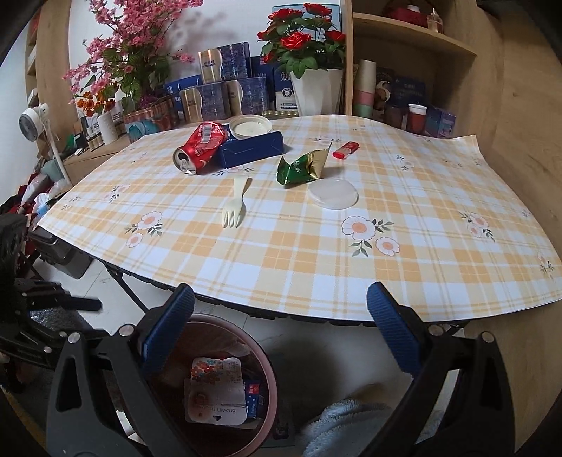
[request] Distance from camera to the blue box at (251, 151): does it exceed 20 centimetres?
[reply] Yes.
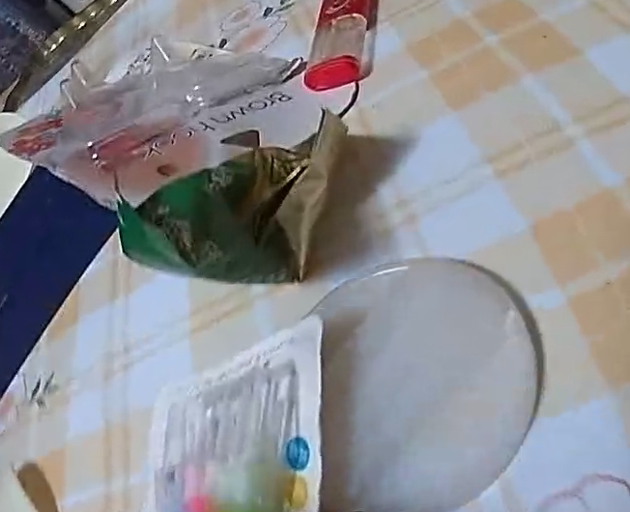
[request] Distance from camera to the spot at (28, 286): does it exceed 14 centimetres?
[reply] Yes.
